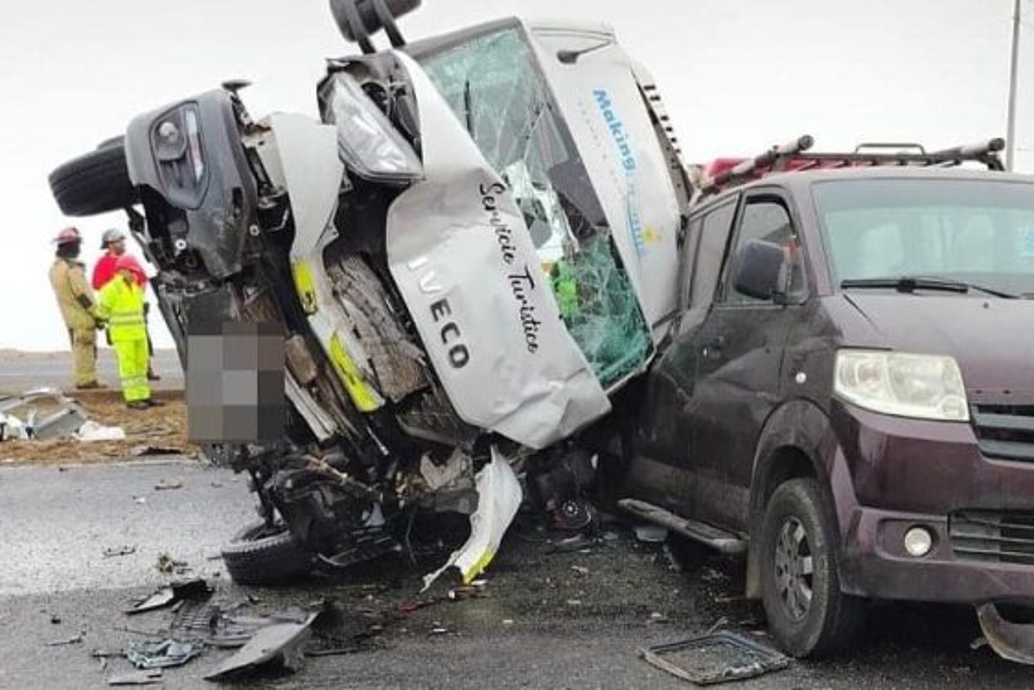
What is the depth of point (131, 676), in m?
4.211
